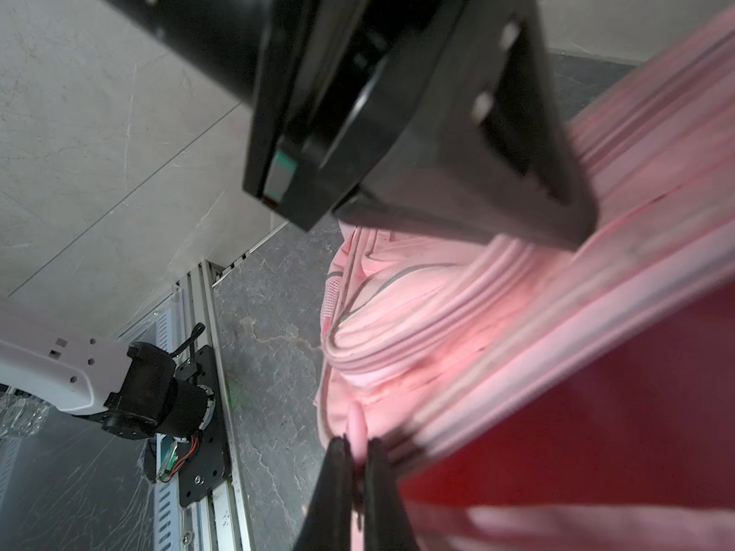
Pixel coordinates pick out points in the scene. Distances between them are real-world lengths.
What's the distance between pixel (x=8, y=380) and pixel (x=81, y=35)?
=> 41.6 centimeters
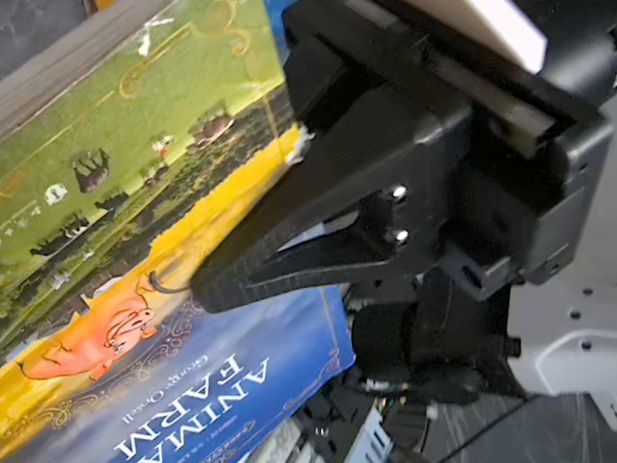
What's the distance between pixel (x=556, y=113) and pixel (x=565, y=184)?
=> 1.6 centimeters
